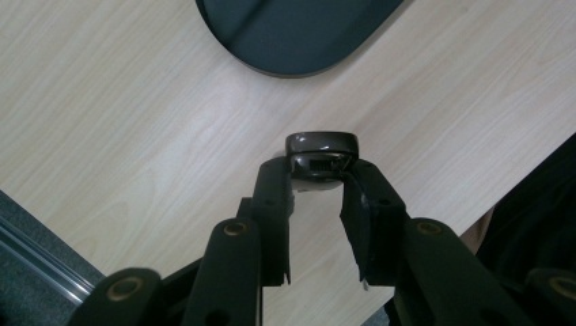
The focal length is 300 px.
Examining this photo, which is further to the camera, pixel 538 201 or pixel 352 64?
pixel 538 201

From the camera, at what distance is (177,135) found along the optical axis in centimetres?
26.5

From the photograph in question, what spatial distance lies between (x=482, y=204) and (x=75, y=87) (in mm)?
385

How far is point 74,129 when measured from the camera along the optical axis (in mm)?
264

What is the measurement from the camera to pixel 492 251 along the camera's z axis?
0.334 metres

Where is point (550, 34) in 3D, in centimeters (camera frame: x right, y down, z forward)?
(22.5, -11.0, 25.2)

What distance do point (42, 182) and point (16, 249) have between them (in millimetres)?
1102

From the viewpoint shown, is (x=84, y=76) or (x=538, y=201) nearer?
(x=84, y=76)

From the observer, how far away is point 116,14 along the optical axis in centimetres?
24.9

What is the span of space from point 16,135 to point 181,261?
18.7cm

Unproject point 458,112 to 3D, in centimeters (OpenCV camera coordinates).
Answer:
(15.2, -4.6, 26.2)

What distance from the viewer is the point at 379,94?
0.260 m

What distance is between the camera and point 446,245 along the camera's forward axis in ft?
0.217

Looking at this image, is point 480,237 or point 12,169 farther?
point 480,237

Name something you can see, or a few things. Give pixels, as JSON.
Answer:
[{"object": "small dark key fob", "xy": [322, 155]}]

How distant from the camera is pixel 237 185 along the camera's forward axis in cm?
27.2

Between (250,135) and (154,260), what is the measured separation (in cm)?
15.4

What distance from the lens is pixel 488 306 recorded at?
5.0 centimetres
